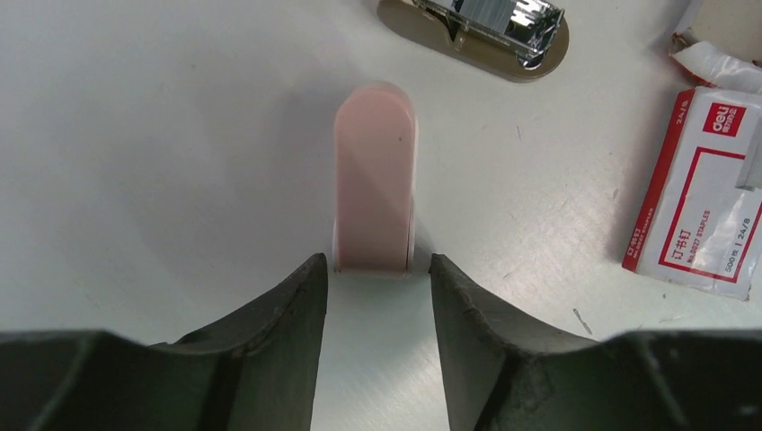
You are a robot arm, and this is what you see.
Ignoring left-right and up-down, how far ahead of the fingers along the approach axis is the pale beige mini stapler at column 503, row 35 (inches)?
1.7in from the fingertips.
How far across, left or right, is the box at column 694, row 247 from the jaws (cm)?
11.0cm to the right, more or less.
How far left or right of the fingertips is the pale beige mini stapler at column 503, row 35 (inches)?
Something like 1.6in to the right.
